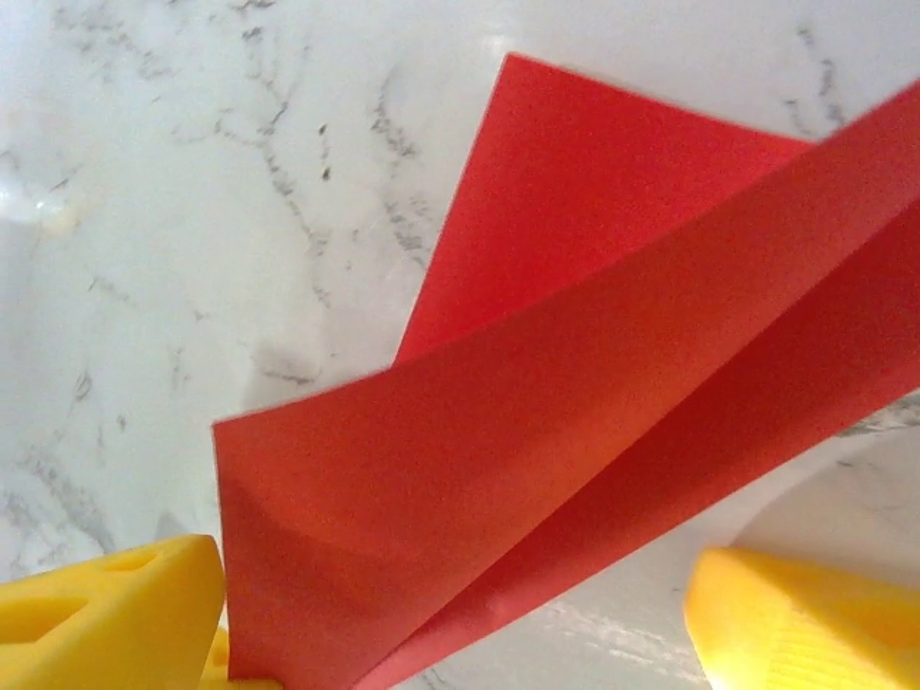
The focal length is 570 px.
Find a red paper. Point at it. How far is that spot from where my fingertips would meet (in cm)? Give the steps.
Where the fingertips would meet: pixel (463, 568), depth ≈ 9.3 cm
Red paper: pixel (384, 499), depth ≈ 8.8 cm
Ahead = object depth - fingertip depth = 8.8 - 9.3 = -0.5 cm
Right of the fingertips ≈ -1.2 cm
Down from the fingertips ≈ -1.3 cm
Total distance = √(ahead² + right² + down²) = √((-0.5)² + (-1.2)² + (-1.3)²) = 1.8 cm
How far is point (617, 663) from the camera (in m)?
0.10
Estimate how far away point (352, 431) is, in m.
0.09
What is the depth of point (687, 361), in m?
0.08
